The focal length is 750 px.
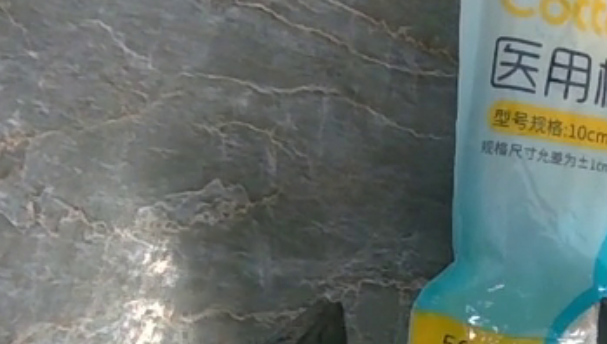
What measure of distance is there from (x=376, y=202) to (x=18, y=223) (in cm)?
6.8

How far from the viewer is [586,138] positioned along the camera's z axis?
5.57 inches

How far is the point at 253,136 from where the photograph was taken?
6.15 inches

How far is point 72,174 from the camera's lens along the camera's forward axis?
156mm

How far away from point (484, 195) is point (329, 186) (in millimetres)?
33

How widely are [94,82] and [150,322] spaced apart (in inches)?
1.87

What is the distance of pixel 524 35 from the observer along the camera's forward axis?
14.2 centimetres

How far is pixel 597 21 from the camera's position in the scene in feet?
0.466

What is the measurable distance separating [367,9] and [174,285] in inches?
2.65

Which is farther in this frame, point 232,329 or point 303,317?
point 232,329

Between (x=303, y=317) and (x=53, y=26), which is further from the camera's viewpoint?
(x=53, y=26)

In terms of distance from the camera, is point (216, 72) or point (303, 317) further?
point (216, 72)

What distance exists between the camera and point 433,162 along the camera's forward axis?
0.514ft

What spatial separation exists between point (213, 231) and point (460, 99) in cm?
5.6

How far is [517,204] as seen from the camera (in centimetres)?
14.1

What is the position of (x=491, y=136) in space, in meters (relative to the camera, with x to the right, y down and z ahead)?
(0.036, -0.007, 0.141)

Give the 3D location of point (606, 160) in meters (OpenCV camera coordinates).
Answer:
(0.060, -0.003, 0.142)

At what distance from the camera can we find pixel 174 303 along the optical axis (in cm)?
15.8

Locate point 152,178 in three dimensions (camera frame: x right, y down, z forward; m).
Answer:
(-0.028, 0.001, 0.156)

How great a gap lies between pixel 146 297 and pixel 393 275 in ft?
0.161

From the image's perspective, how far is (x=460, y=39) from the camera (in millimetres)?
146
